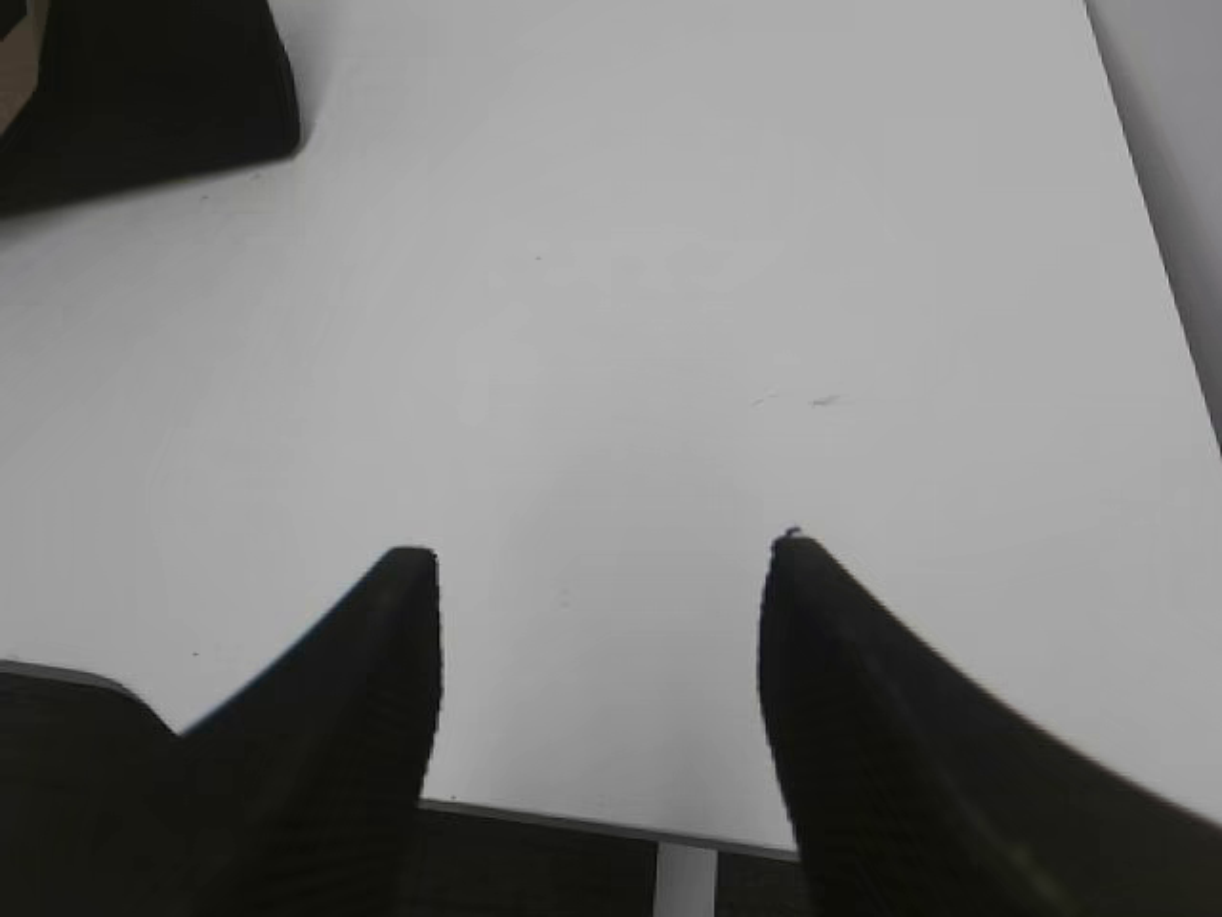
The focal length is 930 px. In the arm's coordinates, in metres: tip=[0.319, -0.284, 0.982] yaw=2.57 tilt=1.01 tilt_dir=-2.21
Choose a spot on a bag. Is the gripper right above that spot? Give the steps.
Bag: at (153, 96)
Going straight down, the gripper lands at: (529, 873)
Error right in the picture ~ -0.162 m
Error up in the picture ~ 0.282 m
Picture right, in the arm's axes = (cos(yaw), sin(yaw)) = (cos(2.57), sin(2.57)) = (-0.841, 0.541)
Picture up, in the arm's axes = (-sin(yaw), cos(yaw)) = (-0.541, -0.841)
Move = error right * picture right + error up * picture up = -0.162 * (-0.841, 0.541) + 0.282 * (-0.541, -0.841) = (-0.016, -0.325) m
Target = tip + move = (0.319, -0.284) + (-0.016, -0.325) = (0.303, -0.609) m
Length of the move = sqrt((-0.016)**2 + (-0.325)**2) = 0.325 m
Lined up (within 0.02 m)? 0.325 >= 0.02, so no
